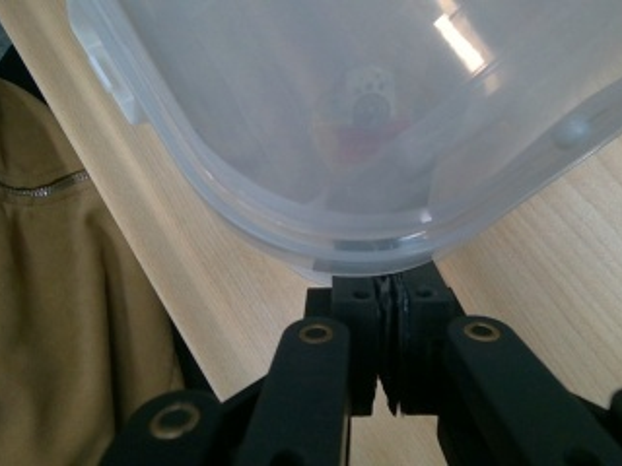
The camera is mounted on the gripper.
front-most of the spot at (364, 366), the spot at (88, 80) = spot at (364, 366)
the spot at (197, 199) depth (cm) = 24.7
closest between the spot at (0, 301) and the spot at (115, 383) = spot at (0, 301)
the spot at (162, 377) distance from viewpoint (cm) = 29.2
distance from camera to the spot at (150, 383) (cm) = 28.9
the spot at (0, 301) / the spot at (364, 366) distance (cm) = 24.1
